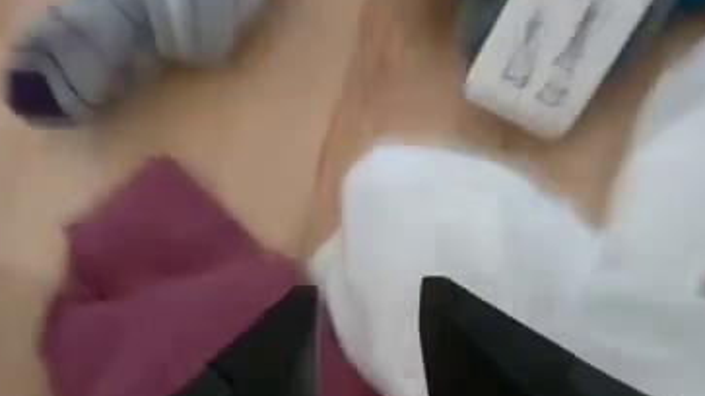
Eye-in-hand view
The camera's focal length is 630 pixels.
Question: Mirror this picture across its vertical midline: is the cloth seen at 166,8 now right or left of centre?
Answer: right

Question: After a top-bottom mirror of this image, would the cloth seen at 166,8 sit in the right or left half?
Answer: left

